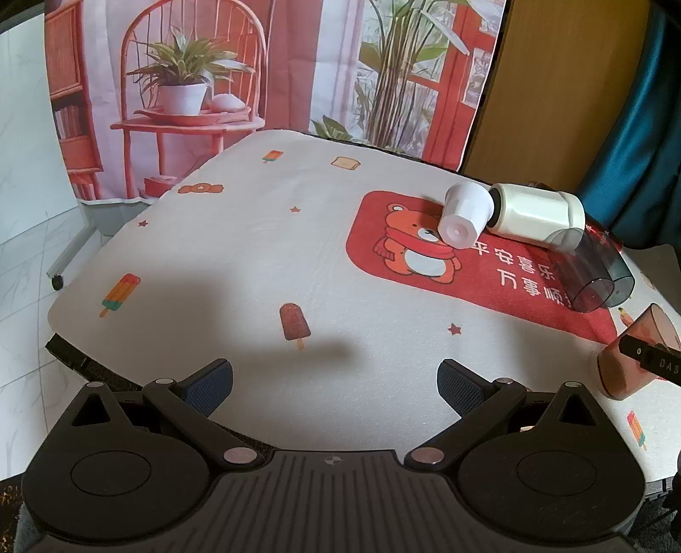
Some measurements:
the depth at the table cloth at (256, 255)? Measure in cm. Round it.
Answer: 29 cm
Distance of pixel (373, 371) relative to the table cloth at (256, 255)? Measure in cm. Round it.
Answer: 15 cm
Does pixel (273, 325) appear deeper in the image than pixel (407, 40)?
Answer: nope
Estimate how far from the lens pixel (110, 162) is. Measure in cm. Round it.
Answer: 70 cm
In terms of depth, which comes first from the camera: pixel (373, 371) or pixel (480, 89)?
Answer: pixel (373, 371)
